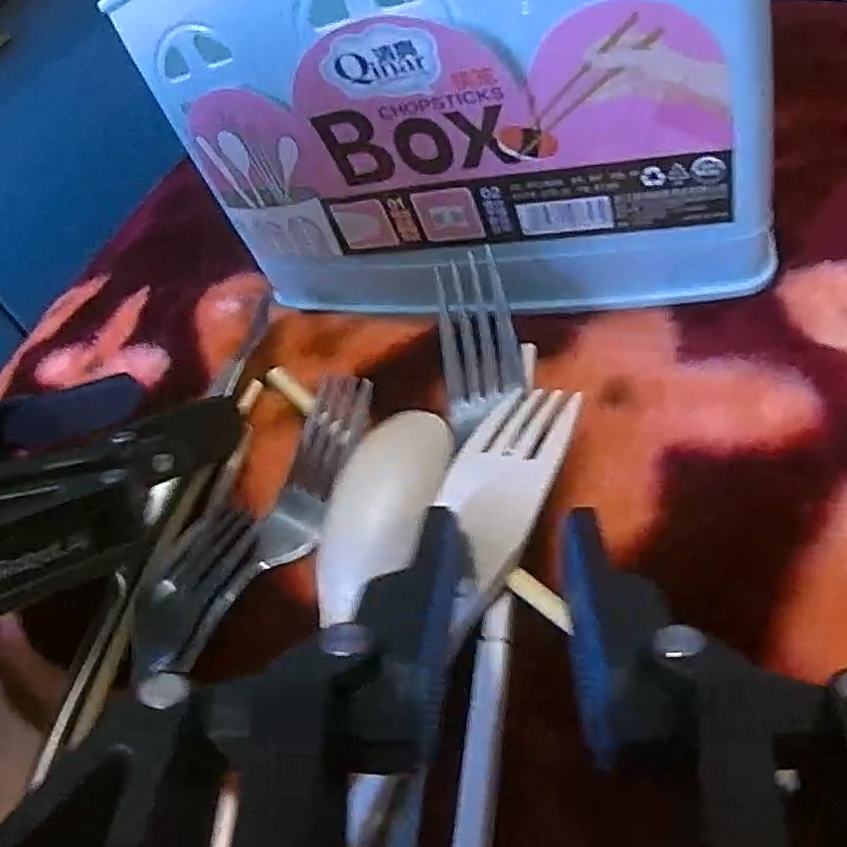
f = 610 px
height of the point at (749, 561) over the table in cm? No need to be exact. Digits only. 0
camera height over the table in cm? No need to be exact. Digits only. 13
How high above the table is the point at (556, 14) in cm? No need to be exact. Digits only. 9
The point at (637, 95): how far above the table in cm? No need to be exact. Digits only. 7
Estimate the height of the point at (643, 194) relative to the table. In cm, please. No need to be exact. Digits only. 4
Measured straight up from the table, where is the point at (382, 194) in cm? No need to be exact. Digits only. 5
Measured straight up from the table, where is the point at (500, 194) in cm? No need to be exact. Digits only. 4
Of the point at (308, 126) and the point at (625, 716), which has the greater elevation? point at (308, 126)
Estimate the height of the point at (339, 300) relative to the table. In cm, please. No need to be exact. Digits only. 0
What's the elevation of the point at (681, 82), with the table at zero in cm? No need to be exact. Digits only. 7
